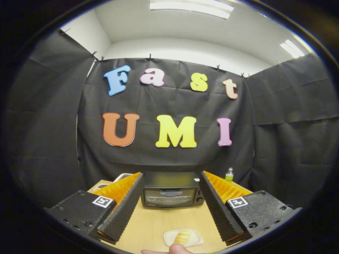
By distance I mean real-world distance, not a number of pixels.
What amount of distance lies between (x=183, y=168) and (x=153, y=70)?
1.081m

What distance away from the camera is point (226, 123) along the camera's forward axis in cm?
99.0

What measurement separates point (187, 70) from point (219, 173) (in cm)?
122.5

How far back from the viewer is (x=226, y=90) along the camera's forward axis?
3.461 feet

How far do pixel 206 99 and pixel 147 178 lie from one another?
3.004ft

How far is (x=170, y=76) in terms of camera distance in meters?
1.002

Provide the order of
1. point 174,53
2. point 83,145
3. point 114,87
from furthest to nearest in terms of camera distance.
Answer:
point 174,53 > point 114,87 > point 83,145

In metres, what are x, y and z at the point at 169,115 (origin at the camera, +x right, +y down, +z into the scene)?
(-0.002, -0.114, 0.955)

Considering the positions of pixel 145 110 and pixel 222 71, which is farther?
pixel 222 71

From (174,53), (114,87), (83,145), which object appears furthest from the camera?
(174,53)

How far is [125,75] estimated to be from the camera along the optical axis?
92.1cm

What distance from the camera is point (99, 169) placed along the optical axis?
2.542ft

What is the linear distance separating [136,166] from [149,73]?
0.969 metres

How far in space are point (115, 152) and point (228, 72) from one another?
5.144 feet

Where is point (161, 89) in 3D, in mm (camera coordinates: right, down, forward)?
(-76, -382, 967)

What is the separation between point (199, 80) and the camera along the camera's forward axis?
1.035m

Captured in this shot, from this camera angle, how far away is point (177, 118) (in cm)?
96.4

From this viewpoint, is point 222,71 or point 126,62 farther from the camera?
point 222,71

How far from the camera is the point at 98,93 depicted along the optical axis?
2.790 ft

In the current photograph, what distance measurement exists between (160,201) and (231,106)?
1.117m

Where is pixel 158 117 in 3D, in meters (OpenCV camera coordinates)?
(-0.095, -0.092, 0.937)

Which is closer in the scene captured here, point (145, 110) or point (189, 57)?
point (145, 110)

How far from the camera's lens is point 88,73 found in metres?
0.798
